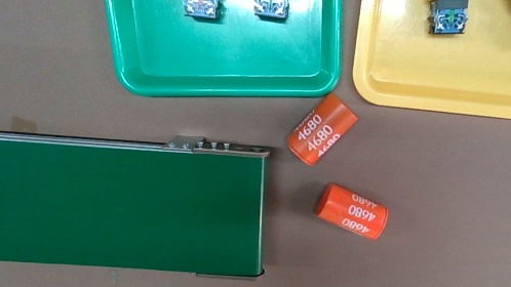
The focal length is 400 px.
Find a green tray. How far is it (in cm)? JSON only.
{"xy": [168, 53], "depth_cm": 45.9}
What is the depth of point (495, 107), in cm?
46.4
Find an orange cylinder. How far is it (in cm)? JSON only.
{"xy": [346, 209], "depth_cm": 49.3}
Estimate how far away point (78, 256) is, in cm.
46.9
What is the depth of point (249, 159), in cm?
43.5
